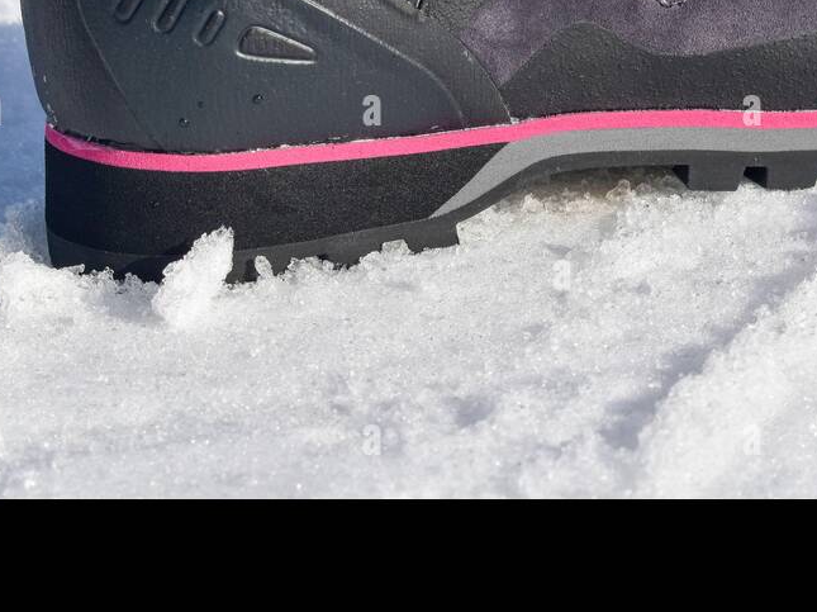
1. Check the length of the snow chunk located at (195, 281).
28 mm.
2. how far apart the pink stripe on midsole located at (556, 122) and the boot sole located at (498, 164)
19 mm.
